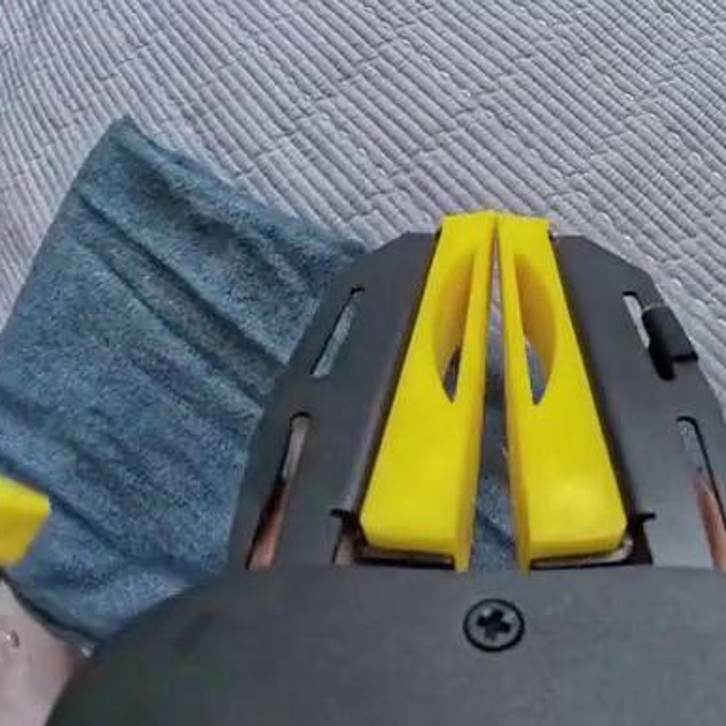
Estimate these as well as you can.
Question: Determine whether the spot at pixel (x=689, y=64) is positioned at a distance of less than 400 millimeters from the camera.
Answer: Yes.

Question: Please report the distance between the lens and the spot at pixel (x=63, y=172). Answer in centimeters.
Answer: 34.1 centimeters.

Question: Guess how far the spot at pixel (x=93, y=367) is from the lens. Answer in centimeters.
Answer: 29.3 centimeters.

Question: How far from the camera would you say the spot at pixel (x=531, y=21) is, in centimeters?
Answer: 26.2 centimeters.

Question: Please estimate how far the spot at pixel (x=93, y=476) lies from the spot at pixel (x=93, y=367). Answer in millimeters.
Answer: 62 millimeters.

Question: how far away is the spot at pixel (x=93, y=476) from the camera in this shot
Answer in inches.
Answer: 11.7 inches.

